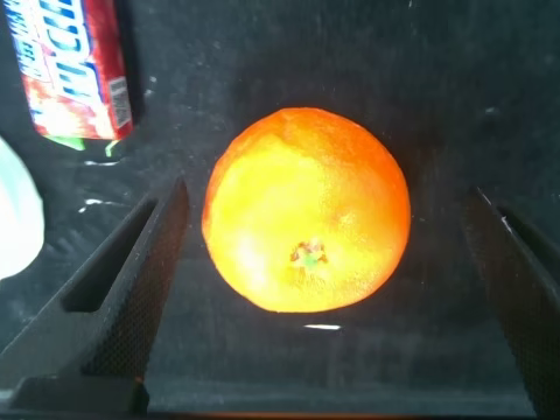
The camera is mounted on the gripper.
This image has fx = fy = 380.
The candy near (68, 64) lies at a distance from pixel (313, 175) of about 87 mm.
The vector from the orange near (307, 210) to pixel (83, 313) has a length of 62 mm.
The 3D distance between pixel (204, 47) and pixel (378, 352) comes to 182 mm.
